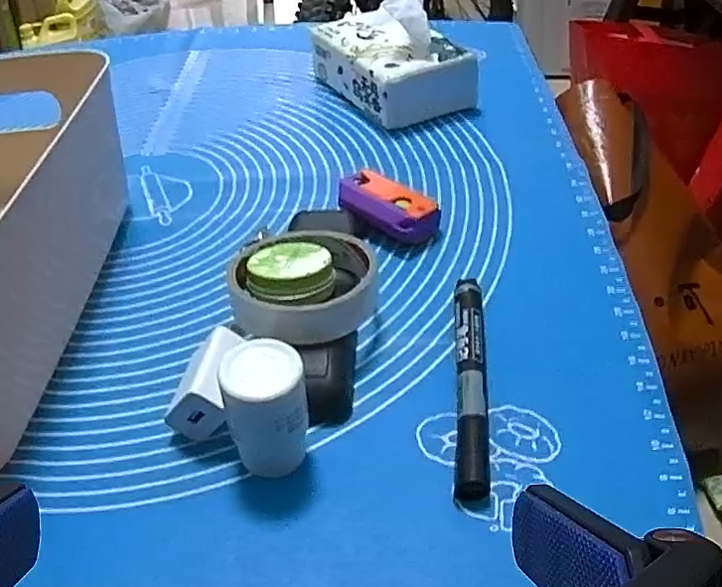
Query: How far is point (467, 417) to point (196, 410)? Give it in cm.
Result: 13.1
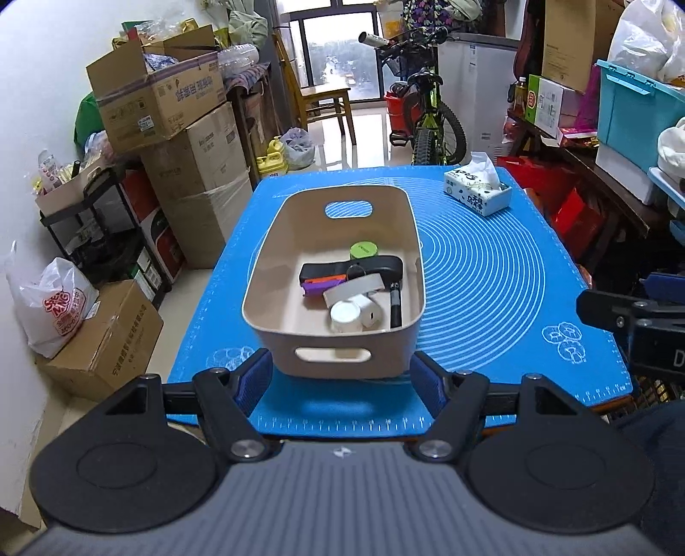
Query: How far is point (511, 333) to point (279, 396)? Give it in cm.
Result: 33.4
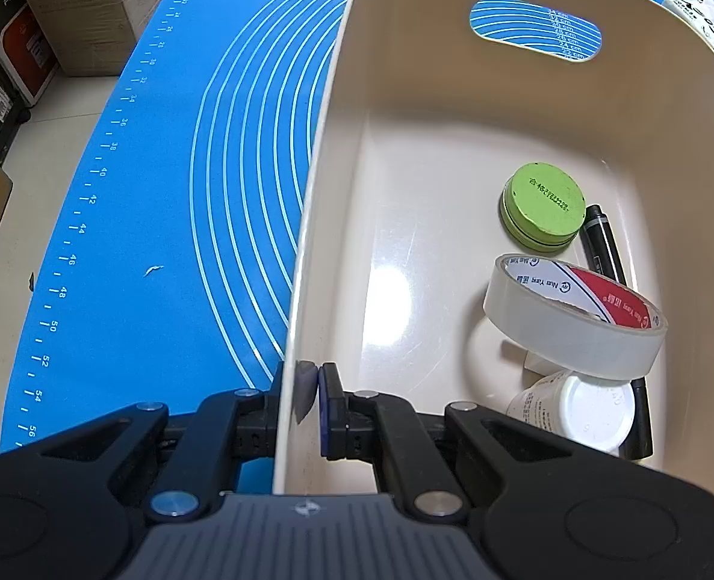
Query: How far is point (458, 13) to point (425, 89)? Give it in cm.
Result: 5.4
